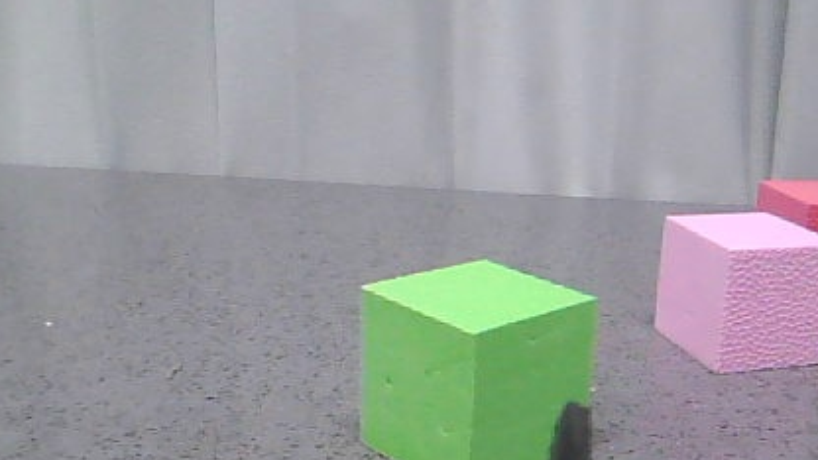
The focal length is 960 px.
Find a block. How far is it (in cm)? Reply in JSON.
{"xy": [478, 348], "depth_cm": 30.3}
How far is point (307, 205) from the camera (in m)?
0.703
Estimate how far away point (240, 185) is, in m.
0.752
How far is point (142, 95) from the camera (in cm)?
75.8
